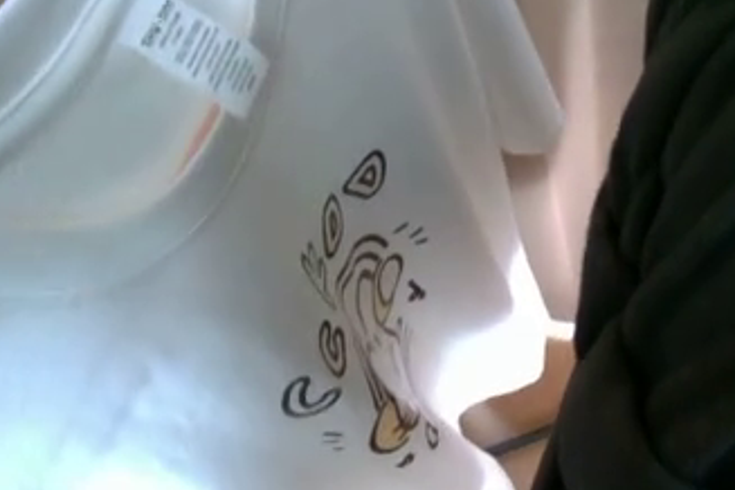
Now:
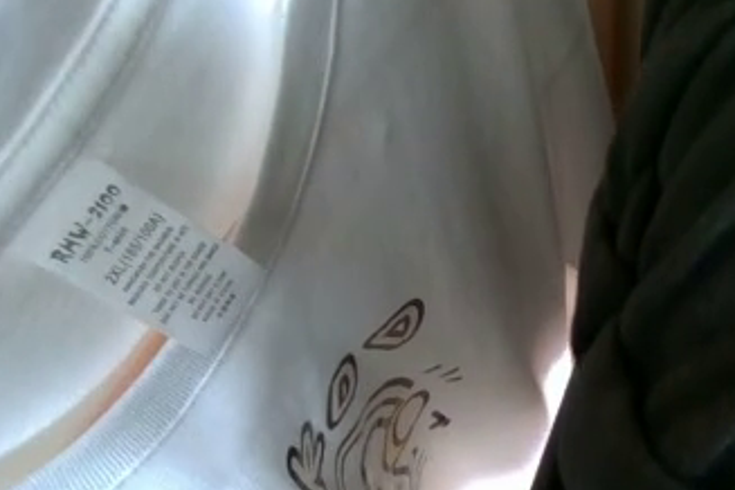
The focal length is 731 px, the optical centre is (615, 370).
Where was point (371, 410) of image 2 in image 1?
[357, 257]
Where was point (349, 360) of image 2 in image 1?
[333, 200]
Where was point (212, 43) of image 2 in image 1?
out of view
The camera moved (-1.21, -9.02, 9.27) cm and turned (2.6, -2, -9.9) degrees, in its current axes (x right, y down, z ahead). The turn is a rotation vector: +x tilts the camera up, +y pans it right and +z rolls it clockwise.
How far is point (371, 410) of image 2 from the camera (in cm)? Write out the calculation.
Match in image 1: (357, 257)
Lens distortion: small
Without the rotation = (357, 257) rotated by (-2.6, 2, 9.9) degrees = (407, 252)
Disparity in y = 252 − 410 = -158 px
Pixels from centre = 252 − 370 = -118 px
Depth = (focal length × move down − pixels from centre × move ahead) ÷ disparity = (731 × (-9.02) − (-118) × 9.27) ÷ (-158) = (-6593.62 − (-1093.86)) ÷ (-158) = -5499.76 ÷ (-158) = 34.8 cm
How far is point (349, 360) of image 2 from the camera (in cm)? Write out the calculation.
Match in image 1: (333, 200)
Lens distortion: small
Without the rotation = (333, 200) rotated by (-2.6, 2, 9.9) degrees = (394, 194)
Disparity in y = 194 − 360 = -166 px
Pixels from centre = 194 − 370 = -176 px
Depth = (focal length × move down − pixels from centre × move ahead) ÷ disparity = (731 × (-9.02) − (-176) × 9.27) ÷ (-166) = (-6593.62 − (-1631.52)) ÷ (-166) = -4962.1 ÷ (-166) = 29.9 cm
